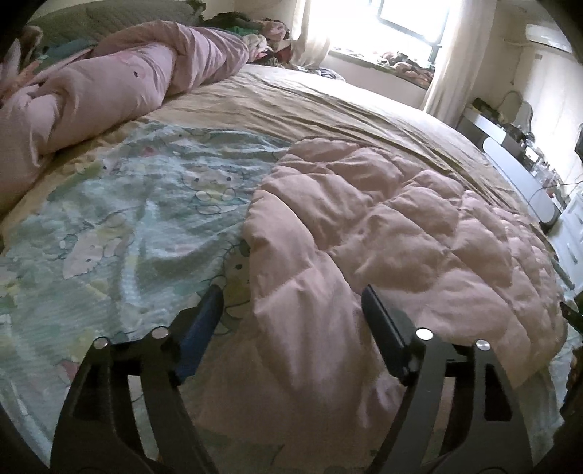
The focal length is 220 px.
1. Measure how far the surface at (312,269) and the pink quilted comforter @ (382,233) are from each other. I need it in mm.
My estimate is 60 mm.
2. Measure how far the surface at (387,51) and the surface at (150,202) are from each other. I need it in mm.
My estimate is 3001 mm.
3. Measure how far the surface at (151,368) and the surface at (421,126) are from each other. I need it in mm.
My estimate is 1115 mm.
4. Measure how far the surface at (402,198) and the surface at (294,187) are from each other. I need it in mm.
My estimate is 92 mm.
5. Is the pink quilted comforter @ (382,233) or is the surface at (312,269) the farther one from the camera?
The more distant is the pink quilted comforter @ (382,233).
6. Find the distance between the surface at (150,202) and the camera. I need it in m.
That's 0.25 m.
